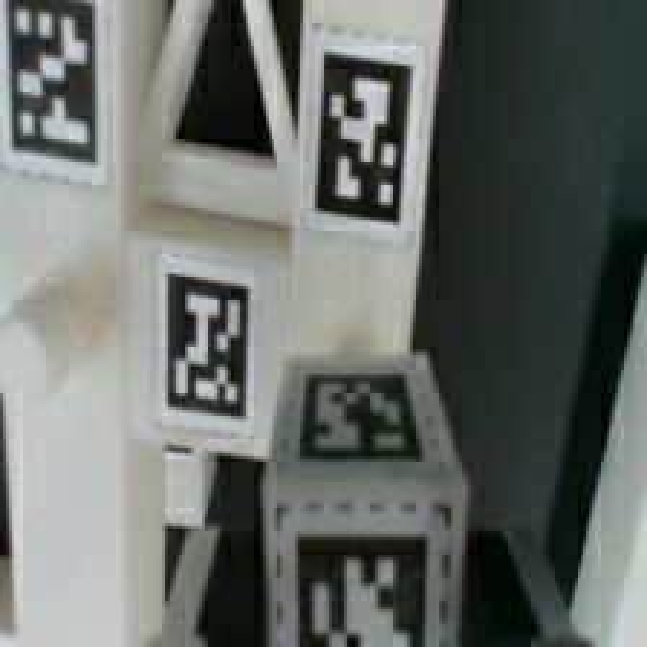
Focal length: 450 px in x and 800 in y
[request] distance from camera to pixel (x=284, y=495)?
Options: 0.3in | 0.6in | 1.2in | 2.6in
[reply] 2.6in
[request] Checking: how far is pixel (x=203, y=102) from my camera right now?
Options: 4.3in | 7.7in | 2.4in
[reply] 7.7in
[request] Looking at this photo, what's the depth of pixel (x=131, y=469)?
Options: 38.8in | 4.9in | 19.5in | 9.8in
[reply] 4.9in
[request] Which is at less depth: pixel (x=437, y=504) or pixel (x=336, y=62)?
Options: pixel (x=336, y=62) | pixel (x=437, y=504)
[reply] pixel (x=437, y=504)
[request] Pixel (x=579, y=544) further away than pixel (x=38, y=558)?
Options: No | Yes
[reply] Yes
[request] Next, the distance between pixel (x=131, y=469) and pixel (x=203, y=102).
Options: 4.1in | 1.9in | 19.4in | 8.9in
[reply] 4.1in
